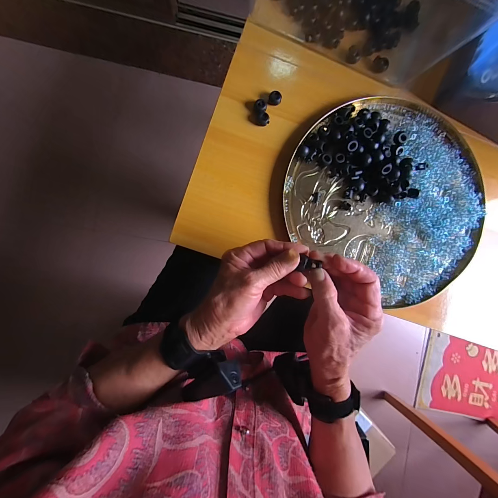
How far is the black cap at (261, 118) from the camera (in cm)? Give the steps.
Edges: (253, 119), (269, 119)
Real size ≈ 2.3 cm
Size in the image = 269 - 253 = 16 px
Focal length ≈ 250 px
Distance from the camera = focal length * real size / size in the image = 250 * 2.3 / 16 = 35.9 cm
